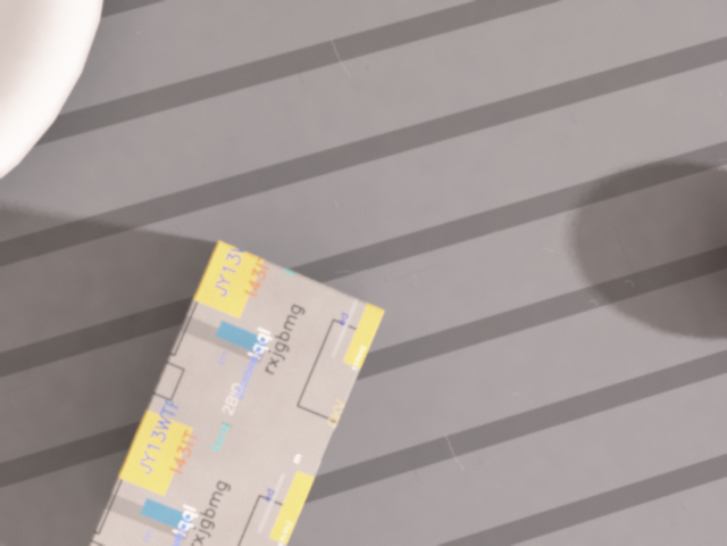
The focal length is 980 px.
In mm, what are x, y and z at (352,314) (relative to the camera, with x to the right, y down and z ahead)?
(-4, 15, 352)

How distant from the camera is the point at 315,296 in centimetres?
35.1

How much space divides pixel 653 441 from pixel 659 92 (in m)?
0.16

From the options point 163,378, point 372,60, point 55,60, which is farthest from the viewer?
point 372,60

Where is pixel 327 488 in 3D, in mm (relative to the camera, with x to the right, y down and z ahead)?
(-16, 95, 431)

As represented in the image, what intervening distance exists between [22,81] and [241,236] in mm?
110

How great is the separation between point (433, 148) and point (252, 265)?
12.1cm

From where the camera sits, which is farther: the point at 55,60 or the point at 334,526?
the point at 334,526

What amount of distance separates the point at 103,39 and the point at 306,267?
131 mm

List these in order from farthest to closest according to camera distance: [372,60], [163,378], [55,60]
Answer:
[372,60], [55,60], [163,378]

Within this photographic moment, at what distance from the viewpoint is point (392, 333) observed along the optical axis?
43.3 centimetres

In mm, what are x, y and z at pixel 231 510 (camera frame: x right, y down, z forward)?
(-47, 85, 350)

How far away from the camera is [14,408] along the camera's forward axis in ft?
1.38

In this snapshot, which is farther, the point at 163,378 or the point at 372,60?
the point at 372,60

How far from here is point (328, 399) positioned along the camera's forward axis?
0.35 m

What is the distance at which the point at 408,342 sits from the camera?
43.3cm

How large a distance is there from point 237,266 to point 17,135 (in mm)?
122

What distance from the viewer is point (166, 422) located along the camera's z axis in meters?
0.35

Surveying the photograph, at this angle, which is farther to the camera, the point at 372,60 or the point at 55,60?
the point at 372,60

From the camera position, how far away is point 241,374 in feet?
1.15

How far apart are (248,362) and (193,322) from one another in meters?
0.02

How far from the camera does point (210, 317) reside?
0.35 metres

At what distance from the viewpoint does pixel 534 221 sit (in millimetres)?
437
